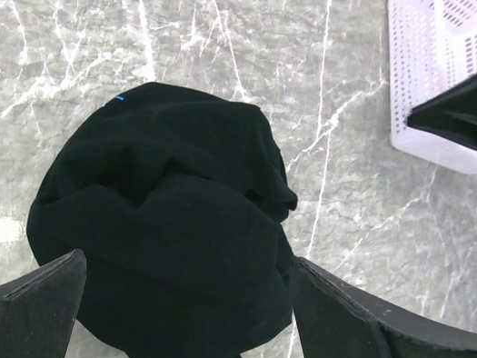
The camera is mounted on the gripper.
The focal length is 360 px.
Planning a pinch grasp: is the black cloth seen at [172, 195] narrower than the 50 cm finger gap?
yep
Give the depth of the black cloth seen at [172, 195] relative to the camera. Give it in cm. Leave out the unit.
25.2
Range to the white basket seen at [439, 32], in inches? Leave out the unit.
22.4
